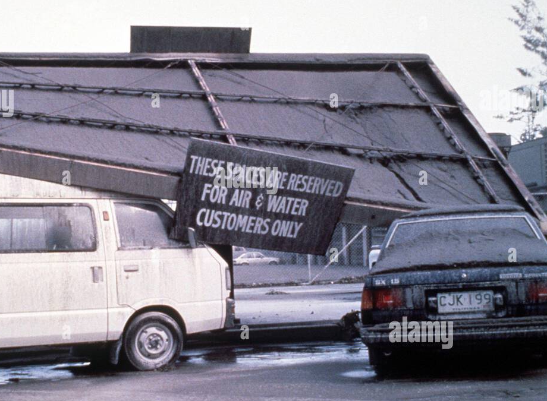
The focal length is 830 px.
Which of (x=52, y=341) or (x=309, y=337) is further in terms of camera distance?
(x=309, y=337)

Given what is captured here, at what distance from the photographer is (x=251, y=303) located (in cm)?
1832

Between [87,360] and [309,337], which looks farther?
[309,337]

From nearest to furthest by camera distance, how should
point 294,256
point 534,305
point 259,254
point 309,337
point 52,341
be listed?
1. point 534,305
2. point 52,341
3. point 309,337
4. point 294,256
5. point 259,254

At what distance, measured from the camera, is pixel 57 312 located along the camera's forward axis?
8.24 m

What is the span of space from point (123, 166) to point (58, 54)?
11.7 feet

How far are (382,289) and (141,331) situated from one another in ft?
9.30

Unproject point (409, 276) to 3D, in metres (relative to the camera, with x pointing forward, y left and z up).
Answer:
(7.12, -1.16, -0.65)

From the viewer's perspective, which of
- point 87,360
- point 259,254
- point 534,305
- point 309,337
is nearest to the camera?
point 534,305

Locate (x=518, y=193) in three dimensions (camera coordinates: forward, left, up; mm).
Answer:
(11842, -3449, 92)

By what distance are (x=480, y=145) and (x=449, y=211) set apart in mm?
4840

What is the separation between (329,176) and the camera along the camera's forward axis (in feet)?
34.6

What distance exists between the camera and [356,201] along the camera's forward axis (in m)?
10.7

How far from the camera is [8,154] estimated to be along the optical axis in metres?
9.36

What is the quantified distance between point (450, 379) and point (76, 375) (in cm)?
391

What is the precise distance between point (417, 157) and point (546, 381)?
18.3 feet

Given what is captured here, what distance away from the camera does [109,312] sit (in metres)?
8.48

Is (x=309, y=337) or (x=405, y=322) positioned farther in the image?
(x=309, y=337)

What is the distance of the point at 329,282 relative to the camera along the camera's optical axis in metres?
24.8

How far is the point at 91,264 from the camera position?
8438 millimetres

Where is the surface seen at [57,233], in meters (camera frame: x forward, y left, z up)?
(8.44, 2.20, -0.33)

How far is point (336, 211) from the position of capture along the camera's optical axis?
10634 millimetres

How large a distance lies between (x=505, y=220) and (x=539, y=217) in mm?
3595
